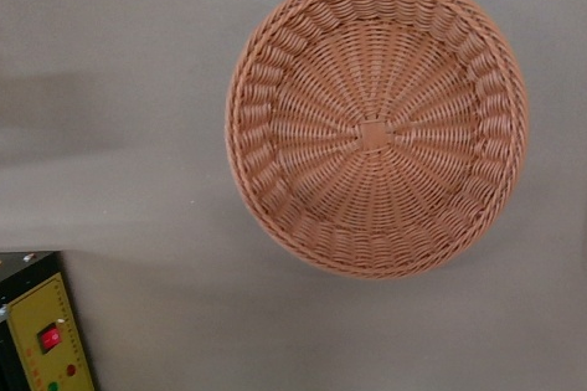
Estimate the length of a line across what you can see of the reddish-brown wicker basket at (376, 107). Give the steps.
True size: about 28.7 cm
Edges: (226, 122), (526, 122)
Apparent size = 526 - 226 = 300 px
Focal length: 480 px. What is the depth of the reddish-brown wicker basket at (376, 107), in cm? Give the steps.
Depth = focal length * true size / apparent size = 480 * 28.7 / 300 = 45.9 cm
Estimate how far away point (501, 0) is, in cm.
47.1
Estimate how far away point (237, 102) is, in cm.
45.4
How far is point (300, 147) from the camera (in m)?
0.513
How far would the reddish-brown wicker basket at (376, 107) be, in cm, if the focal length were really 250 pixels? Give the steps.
Depth = focal length * true size / apparent size = 250 * 28.7 / 300 = 23.9 cm
